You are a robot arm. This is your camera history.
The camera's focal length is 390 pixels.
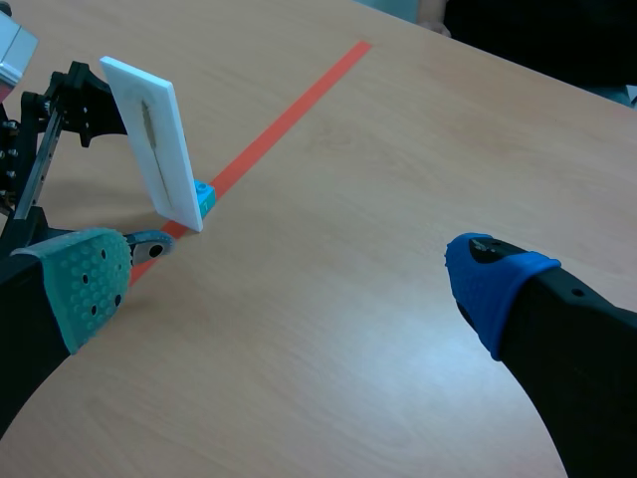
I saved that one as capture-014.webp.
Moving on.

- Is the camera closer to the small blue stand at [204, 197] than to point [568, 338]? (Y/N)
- N
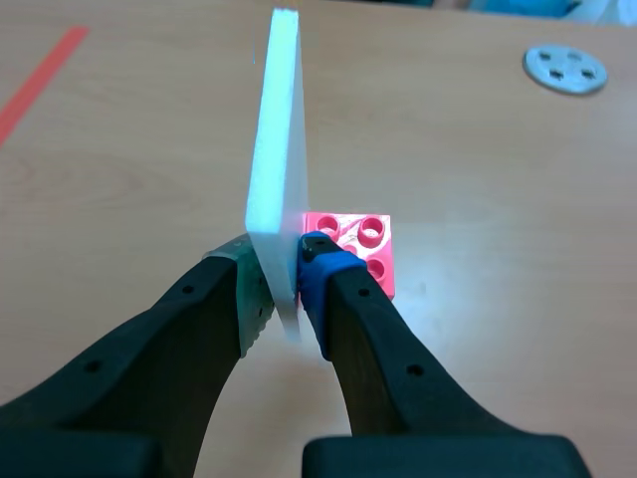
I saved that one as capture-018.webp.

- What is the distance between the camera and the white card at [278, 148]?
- 7.7 centimeters
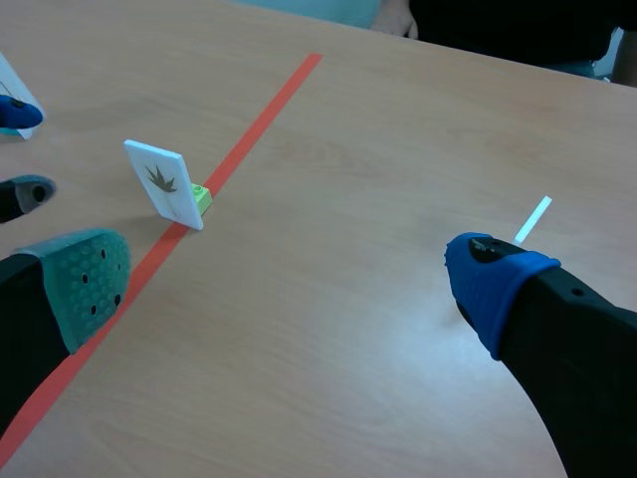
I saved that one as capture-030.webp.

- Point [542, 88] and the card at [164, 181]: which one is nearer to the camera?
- The card at [164, 181]
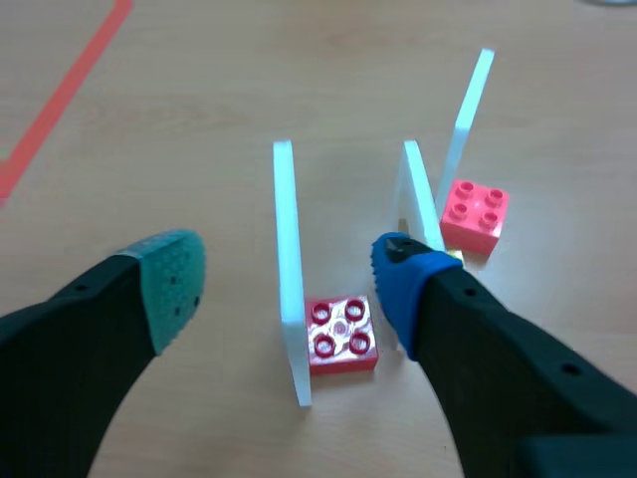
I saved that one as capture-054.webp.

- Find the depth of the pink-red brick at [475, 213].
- 21.5 centimeters
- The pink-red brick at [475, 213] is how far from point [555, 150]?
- 10.7 centimeters
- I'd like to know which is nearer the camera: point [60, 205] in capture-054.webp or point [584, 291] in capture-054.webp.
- Point [584, 291] in capture-054.webp
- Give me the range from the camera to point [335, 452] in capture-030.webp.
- 28.5 centimeters
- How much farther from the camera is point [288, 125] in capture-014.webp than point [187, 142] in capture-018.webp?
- 13.2 centimeters
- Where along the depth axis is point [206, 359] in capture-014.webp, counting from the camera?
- 29.0 centimeters
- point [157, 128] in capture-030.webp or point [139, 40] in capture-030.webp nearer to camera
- Point [157, 128] in capture-030.webp
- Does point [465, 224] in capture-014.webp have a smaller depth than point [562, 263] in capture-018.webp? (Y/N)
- N
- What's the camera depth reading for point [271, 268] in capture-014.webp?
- 33.8 centimeters
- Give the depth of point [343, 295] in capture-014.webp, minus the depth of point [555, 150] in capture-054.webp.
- 6.2 centimeters
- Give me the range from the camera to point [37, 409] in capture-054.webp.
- 7.2 centimeters
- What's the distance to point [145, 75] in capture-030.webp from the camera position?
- 54.4 centimeters
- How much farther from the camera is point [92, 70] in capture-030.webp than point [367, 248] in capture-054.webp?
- 31.5 centimeters
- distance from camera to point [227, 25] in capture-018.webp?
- 40.3 centimeters
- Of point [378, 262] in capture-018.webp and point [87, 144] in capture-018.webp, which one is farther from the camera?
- Point [87, 144] in capture-018.webp
